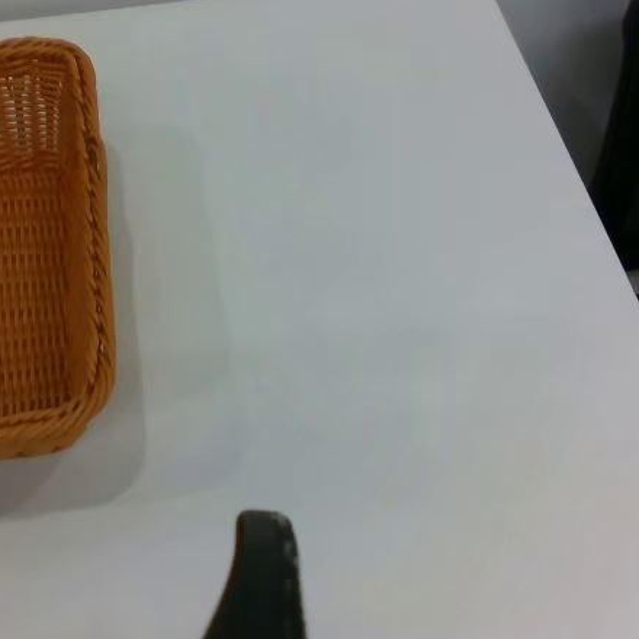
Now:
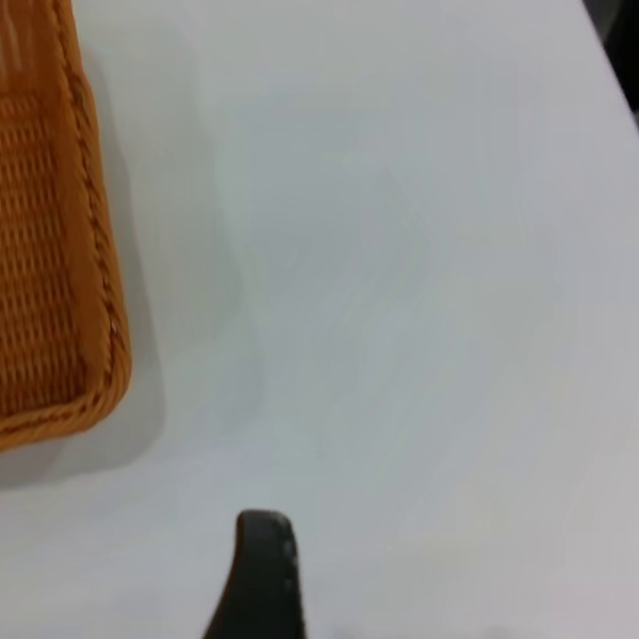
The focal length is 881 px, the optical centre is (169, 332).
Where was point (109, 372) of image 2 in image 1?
[92, 383]
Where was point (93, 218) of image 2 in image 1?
[94, 253]
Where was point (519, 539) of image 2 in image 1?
[493, 603]
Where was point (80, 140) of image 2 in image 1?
[90, 191]
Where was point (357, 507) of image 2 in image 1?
[330, 560]
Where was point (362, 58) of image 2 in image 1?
[357, 162]
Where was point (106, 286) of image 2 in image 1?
[99, 311]
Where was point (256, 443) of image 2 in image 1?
[233, 492]
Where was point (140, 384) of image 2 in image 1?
[124, 428]
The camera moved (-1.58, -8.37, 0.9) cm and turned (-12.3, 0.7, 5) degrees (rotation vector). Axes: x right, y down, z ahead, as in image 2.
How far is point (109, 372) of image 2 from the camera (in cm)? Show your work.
Same point in image 1: (92, 383)
Lens distortion: small
Corrected for the turn = (92, 383) rotated by (12.3, -0.7, -5) degrees = (77, 200)
Parallax in y = 200 - 372 = -172 px
Pixels from centre = 200 - 332 = -132 px
Depth = (focal length * move down - pixels from centre * move ahead) / parallax = (881 * (-8.37) - (-132) * 0.9) / (-172) = (-7373.97 - (-118.8)) / (-172) = -7255.17 / (-172) = 42.2 cm
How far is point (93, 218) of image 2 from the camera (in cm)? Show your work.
Same point in image 1: (94, 253)
Lens distortion: small
Corrected for the turn = (94, 253) rotated by (12.3, -0.7, -5) degrees = (64, 63)
Parallax in y = 63 - 218 = -155 px
Pixels from centre = 63 - 332 = -269 px
Depth = (focal length * move down - pixels from centre * move ahead) / parallax = (881 * (-8.37) - (-269) * 0.9) / (-155) = (-7373.97 - (-242.1)) / (-155) = -7131.87 / (-155) = 46.0 cm
